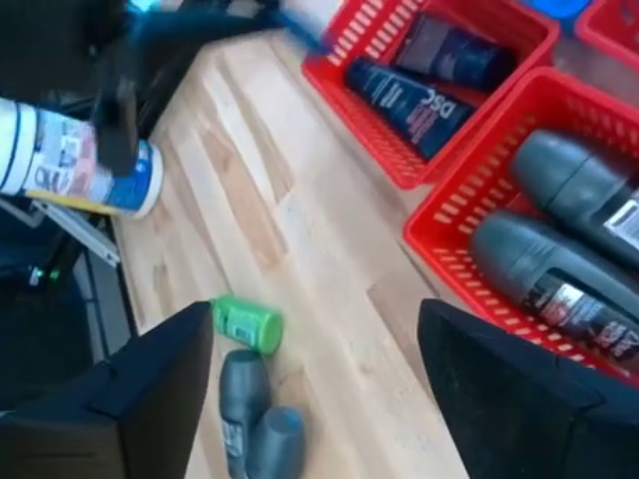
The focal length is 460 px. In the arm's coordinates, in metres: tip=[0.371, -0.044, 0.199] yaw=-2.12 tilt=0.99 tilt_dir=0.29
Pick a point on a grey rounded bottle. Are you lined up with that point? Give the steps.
Grey rounded bottle: at (551, 276)
Where the gripper would land if lowered straight down: (571, 343)
Error right in the image: about 0.000 m
Error up in the image: about 0.032 m
Image right, in the arm's axes = (cos(yaw), sin(yaw)) = (cos(-2.12), sin(-2.12)) = (-0.522, -0.853)
Image up, in the arm's axes = (-sin(yaw), cos(yaw)) = (0.853, -0.522)
Move = error right * image right + error up * image up = 0.000 * (-0.522, -0.853) + 0.032 * (0.853, -0.522) = (0.027, -0.017) m
Goal = tip + move = (0.371, -0.044) + (0.027, -0.017) = (0.398, -0.061) m
Distance to move = sqrt(0.027^2 + (-0.017)^2) = 0.032 m
Lined up (within 0.02 m)? 0.032 >= 0.02, so no
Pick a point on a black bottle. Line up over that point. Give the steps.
Black bottle: at (616, 206)
Where the gripper would land if lowered straight down: (571, 343)
Error right in the image: about 0.031 m
Error up in the image: about 0.061 m
Image right, in the arm's axes = (cos(yaw), sin(yaw)) = (cos(-2.12), sin(-2.12)) = (-0.522, -0.853)
Image up, in the arm's axes = (-sin(yaw), cos(yaw)) = (0.853, -0.522)
Move = error right * image right + error up * image up = 0.031 * (-0.522, -0.853) + 0.061 * (0.853, -0.522) = (0.036, -0.058) m
Goal = tip + move = (0.371, -0.044) + (0.036, -0.058) = (0.407, -0.102) m
Distance to move = sqrt(0.036^2 + (-0.058)^2) = 0.068 m
Already lined up (within 0.02 m)? 0.068 >= 0.02, so no
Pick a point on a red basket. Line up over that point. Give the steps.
Red basket: at (369, 27)
Where the gripper would land if lowered straight down: (571, 343)
Error right in the image: about -0.100 m
Error up in the image: about 0.236 m
Image right, in the arm's axes = (cos(yaw), sin(yaw)) = (cos(-2.12), sin(-2.12)) = (-0.522, -0.853)
Image up, in the arm's axes = (-sin(yaw), cos(yaw)) = (0.853, -0.522)
Move = error right * image right + error up * image up = -0.100 * (-0.522, -0.853) + 0.236 * (0.853, -0.522) = (0.254, -0.038) m
Goal = tip + move = (0.371, -0.044) + (0.254, -0.038) = (0.625, -0.082) m
Distance to move = sqrt(0.254^2 + (-0.038)^2) = 0.257 m
Already lined up (within 0.02 m)? 0.257 >= 0.02, so no
